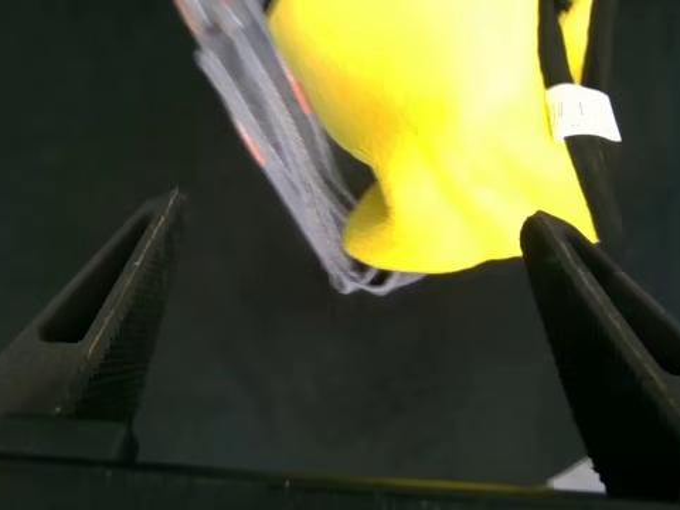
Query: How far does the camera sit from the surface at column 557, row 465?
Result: 36.5cm.
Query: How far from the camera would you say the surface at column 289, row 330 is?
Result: 25.8cm.
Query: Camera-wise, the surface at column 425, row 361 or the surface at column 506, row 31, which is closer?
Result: The surface at column 506, row 31.
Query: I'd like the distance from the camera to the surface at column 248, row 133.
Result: 22.8cm.
